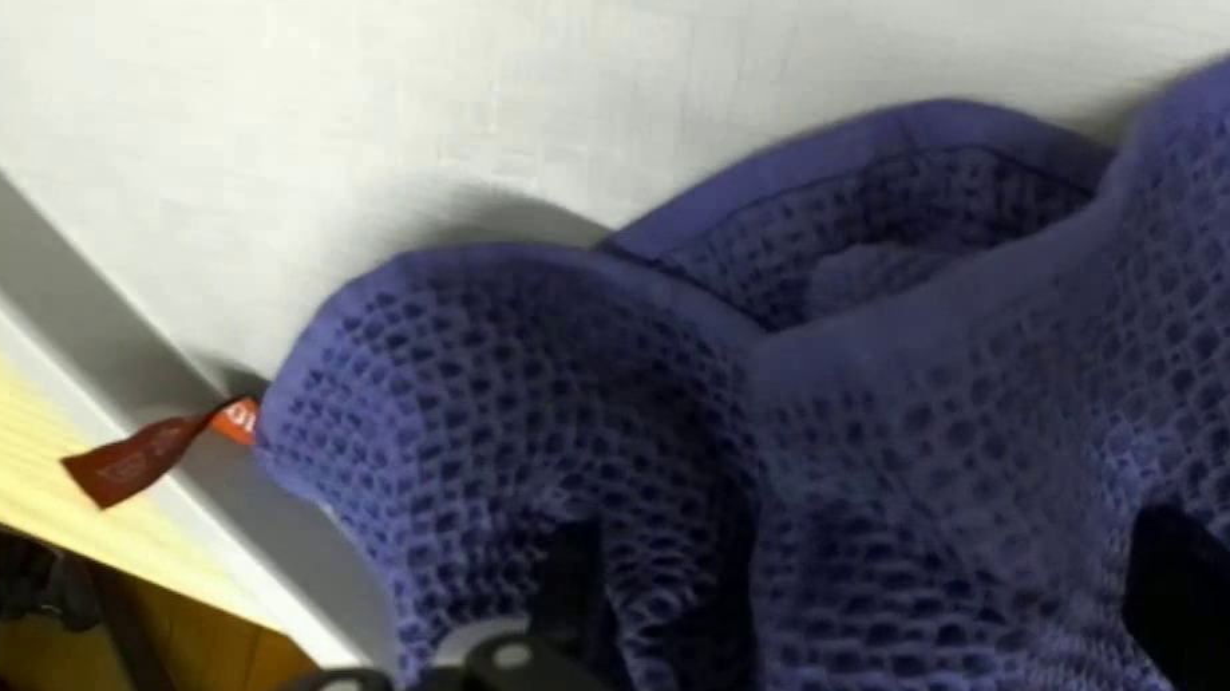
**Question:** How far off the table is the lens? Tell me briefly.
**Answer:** The camera is 16.4 cm above the table.

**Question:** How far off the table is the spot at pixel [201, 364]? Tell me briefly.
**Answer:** Measured up from the table, the spot at pixel [201, 364] is at 0.0 cm.

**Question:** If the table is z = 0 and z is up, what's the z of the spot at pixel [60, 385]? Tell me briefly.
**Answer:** The spot at pixel [60, 385] is 1.7 cm above the table.

